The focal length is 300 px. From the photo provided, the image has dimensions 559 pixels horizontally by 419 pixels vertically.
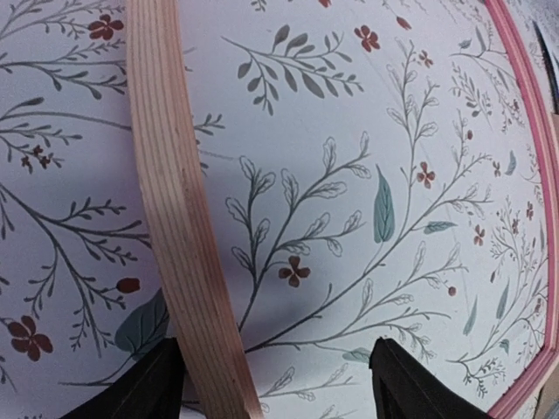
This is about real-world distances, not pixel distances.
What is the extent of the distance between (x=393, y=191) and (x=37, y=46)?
0.173 m

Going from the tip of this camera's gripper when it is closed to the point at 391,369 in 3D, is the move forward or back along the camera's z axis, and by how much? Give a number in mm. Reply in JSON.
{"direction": "back", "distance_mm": 18}

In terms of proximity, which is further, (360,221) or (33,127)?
(360,221)

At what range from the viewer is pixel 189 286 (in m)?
0.083

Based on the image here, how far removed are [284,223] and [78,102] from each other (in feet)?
0.305

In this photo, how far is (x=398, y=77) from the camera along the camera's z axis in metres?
0.142

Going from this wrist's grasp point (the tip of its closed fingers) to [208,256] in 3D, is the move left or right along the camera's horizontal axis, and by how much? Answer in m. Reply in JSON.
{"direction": "left", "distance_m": 0.022}

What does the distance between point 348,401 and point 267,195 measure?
106 mm

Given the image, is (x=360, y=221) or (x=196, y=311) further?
(x=360, y=221)

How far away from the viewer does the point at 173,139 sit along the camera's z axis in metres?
0.085

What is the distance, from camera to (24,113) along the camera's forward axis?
82 millimetres

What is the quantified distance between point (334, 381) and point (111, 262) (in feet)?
0.350

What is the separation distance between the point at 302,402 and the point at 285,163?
10.4 cm

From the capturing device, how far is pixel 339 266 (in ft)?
0.397

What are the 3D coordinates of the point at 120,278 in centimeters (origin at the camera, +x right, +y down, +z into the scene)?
(-5.5, 2.6, 9.2)

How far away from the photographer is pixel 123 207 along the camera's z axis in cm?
9.5

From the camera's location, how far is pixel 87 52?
9.1 centimetres

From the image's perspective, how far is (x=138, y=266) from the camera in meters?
0.095

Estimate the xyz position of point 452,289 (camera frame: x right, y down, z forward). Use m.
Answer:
(0.101, 0.048, 0.146)

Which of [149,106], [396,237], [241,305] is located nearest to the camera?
[149,106]

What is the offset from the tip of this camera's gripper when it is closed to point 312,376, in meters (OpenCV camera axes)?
(0.015, 0.023, 0.020)

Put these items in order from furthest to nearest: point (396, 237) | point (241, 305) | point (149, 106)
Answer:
point (396, 237) > point (241, 305) > point (149, 106)

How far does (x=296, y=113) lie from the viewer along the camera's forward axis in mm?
119

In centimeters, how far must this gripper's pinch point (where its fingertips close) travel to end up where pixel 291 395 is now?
3.5

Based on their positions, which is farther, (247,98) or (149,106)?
(247,98)

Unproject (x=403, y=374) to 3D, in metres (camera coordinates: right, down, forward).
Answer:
(0.035, 0.047, 0.068)

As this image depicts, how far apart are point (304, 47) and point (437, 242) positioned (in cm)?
11.9
